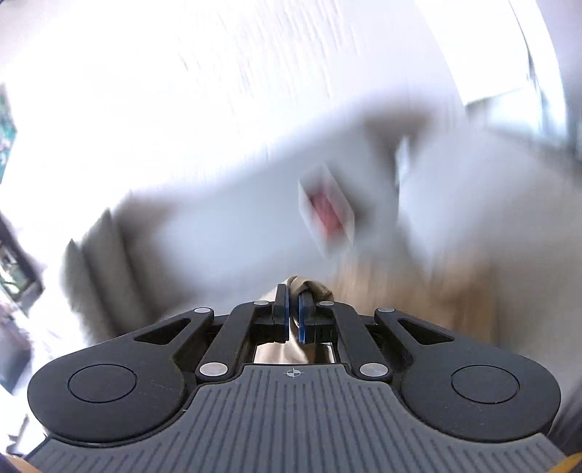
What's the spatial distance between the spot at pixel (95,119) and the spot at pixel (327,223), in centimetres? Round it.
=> 87 centimetres
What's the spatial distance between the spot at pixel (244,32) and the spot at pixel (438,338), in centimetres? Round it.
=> 76 centimetres
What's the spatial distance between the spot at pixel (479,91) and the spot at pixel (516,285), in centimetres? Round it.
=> 61 centimetres
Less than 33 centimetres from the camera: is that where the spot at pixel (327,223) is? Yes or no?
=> no
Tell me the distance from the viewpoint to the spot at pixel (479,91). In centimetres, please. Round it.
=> 56 centimetres
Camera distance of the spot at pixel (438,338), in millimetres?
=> 69 millimetres
